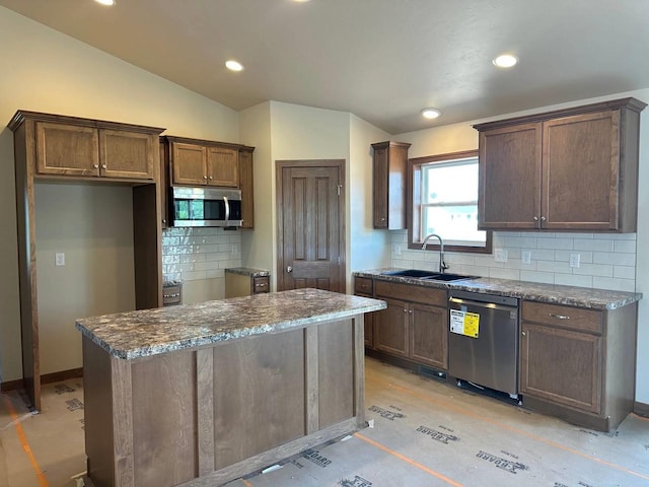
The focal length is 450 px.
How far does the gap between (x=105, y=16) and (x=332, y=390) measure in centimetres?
340

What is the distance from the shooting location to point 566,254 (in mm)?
3787

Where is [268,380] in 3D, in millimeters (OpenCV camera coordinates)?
(-328, 800, 2629)

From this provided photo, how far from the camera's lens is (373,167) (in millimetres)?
5004

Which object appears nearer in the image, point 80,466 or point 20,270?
point 80,466

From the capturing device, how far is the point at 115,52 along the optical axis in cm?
430

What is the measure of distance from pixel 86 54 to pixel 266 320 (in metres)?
3.39

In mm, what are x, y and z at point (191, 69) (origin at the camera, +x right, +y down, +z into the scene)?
(-1275, -1663, 4316)

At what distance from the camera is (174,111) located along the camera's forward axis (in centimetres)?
477

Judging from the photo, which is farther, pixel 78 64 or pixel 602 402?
pixel 78 64

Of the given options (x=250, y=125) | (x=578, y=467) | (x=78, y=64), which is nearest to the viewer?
(x=578, y=467)

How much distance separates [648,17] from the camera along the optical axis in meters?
2.59

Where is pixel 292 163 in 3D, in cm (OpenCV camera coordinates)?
(-33, -83, 473)

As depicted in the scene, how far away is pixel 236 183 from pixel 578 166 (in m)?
3.20

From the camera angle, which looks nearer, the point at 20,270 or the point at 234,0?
the point at 234,0

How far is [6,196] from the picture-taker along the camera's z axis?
3.96 m

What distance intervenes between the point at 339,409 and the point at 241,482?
788mm

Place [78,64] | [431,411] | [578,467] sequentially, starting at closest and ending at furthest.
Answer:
1. [578,467]
2. [431,411]
3. [78,64]

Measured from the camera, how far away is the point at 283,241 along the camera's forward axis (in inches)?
188

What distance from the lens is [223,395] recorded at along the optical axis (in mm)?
2443

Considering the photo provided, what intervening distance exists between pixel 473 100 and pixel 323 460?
318 cm

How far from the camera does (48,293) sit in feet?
13.6

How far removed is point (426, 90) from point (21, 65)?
3543 mm
